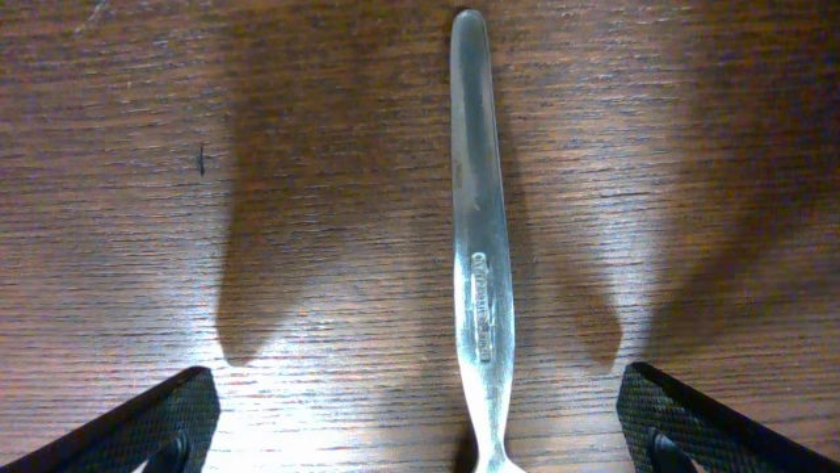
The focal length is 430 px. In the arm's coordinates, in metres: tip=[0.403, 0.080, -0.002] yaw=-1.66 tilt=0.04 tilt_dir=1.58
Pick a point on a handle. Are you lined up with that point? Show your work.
Handle: pixel (479, 263)
Spot straight below the gripper: (418, 365)
Offset right in the image ≈ 0.011 m
Offset up in the image ≈ 0.031 m
Image right, in the arm's axes = (cos(yaw), sin(yaw)) = (cos(-1.66), sin(-1.66)) = (-0.089, -0.996)
Image up, in the arm's axes = (-sin(yaw), cos(yaw)) = (0.996, -0.089)
Move = offset right · image right + offset up · image up = 0.011 · (-0.089, -0.996) + 0.031 · (0.996, -0.089) = (0.030, -0.014) m
Goal = tip + move = (0.403, 0.080) + (0.030, -0.014) = (0.433, 0.066) m
Distance to move = √(0.030² + (-0.014)²) = 0.033 m
Lined up (within 0.02 m)? 0.033 ≥ 0.02, so no
